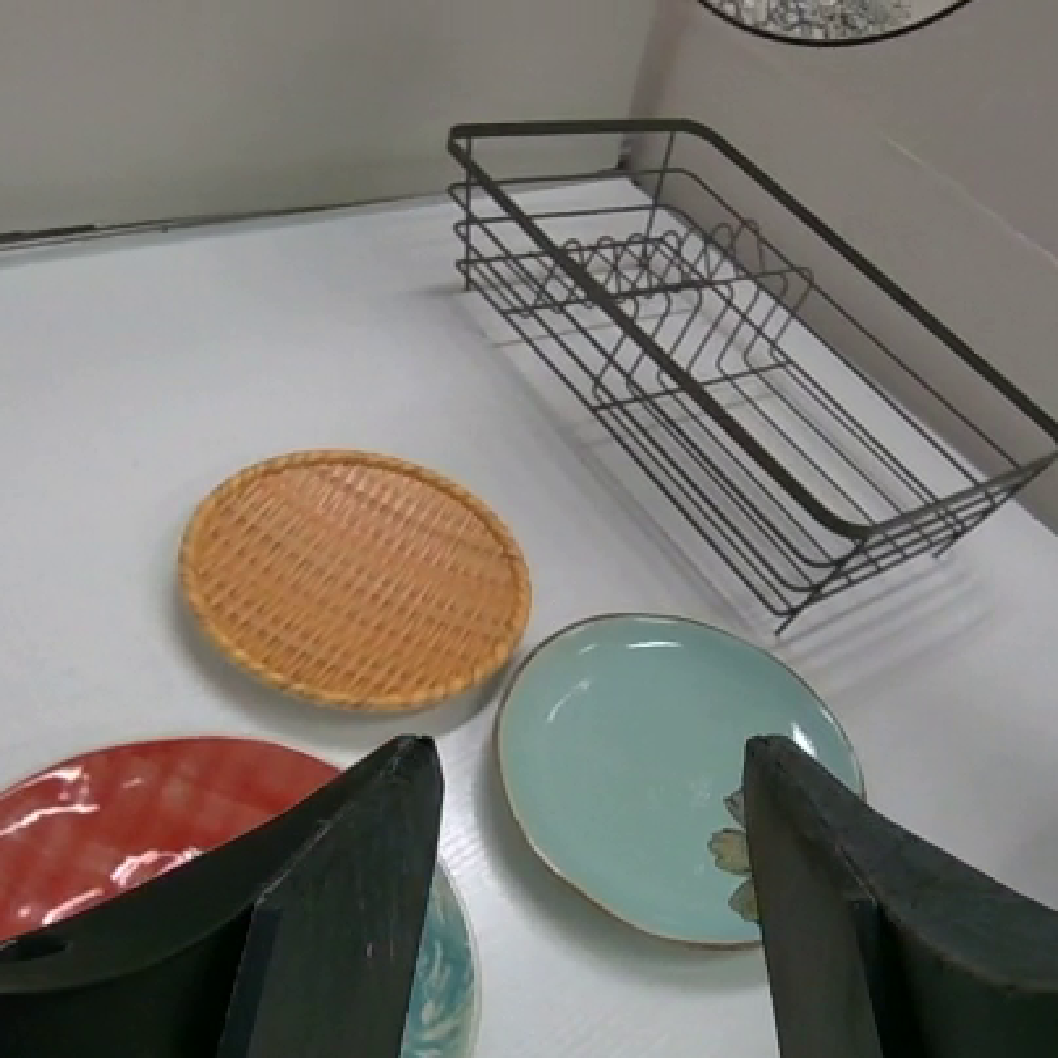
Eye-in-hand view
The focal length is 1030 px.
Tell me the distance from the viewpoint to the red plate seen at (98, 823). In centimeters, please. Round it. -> 41 centimeters.
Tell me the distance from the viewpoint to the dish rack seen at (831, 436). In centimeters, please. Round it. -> 80 centimeters.
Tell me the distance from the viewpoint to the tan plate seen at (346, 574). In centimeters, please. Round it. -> 54 centimeters.
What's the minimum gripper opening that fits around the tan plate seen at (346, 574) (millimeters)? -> 175 millimeters.
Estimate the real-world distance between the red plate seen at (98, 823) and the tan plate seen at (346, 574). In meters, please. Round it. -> 0.18 meters.
